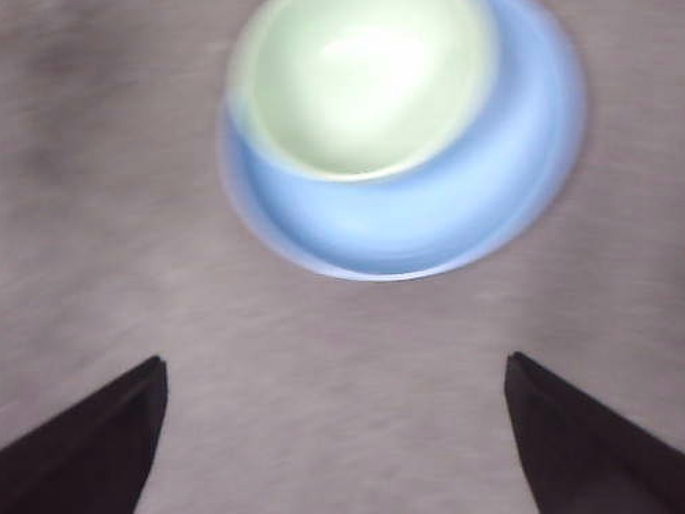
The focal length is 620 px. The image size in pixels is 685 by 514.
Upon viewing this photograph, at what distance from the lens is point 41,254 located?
15.55 inches

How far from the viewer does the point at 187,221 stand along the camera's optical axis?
1.267 ft

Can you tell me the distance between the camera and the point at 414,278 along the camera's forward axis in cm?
35.5

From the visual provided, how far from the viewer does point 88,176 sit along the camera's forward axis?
0.41 meters

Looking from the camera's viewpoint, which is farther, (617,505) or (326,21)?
(326,21)

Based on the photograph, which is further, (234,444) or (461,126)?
(461,126)

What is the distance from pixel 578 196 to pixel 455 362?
0.12 metres

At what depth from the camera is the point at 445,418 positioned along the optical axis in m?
0.33

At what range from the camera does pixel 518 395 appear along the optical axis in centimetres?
11.5

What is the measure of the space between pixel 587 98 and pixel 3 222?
378 mm

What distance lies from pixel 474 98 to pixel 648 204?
0.11 m

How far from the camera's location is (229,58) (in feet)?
1.36

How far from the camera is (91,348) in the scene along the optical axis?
1.225ft

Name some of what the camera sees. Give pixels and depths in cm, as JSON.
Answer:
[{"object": "plate", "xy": [461, 209], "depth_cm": 35.9}, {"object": "bowl", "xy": [360, 65], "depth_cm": 39.8}]

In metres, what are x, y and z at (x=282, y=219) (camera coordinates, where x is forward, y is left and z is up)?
(0.370, 0.036, 0.022)

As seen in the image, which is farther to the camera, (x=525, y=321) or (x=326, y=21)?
(x=326, y=21)

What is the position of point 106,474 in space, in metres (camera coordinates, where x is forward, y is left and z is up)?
(0.098, 0.037, -0.034)

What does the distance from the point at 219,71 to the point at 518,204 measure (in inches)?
8.53
